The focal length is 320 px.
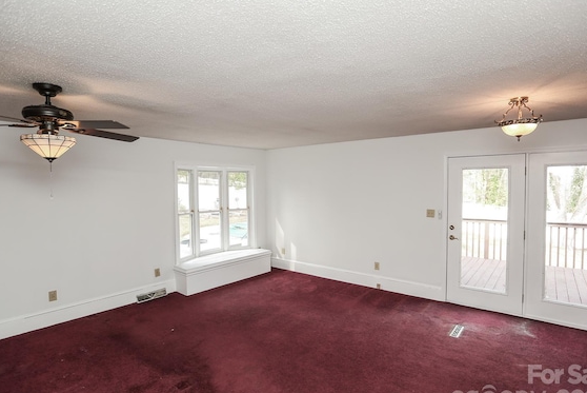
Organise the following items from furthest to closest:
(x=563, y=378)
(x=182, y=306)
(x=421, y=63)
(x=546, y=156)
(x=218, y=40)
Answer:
1. (x=182, y=306)
2. (x=546, y=156)
3. (x=563, y=378)
4. (x=421, y=63)
5. (x=218, y=40)

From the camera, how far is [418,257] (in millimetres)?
4580

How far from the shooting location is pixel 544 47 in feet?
5.41

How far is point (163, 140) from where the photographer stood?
4848 millimetres

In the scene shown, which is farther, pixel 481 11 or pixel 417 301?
pixel 417 301

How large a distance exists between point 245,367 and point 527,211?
3.60 m

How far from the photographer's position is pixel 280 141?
515cm

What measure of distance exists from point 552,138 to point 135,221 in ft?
17.4

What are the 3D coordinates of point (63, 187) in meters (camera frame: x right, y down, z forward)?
(-2.74, -0.11, 3.91)

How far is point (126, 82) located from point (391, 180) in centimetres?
370

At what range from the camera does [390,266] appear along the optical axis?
4841 millimetres

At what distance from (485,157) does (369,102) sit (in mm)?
2221

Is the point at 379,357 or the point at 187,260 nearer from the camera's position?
the point at 379,357

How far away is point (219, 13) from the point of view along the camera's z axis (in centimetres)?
133

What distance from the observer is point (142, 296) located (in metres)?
4.54

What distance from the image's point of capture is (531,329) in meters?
3.50

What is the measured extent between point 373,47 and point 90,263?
4205 mm

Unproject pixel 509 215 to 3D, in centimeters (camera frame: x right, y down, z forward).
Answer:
(265, 23, 390)

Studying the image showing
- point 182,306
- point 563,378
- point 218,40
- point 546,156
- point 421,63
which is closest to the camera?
point 218,40

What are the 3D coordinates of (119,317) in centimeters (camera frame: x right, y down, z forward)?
(-214, 149, 399)

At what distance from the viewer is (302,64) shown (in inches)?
74.3

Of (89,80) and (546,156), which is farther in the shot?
(546,156)

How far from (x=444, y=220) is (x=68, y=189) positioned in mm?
4807
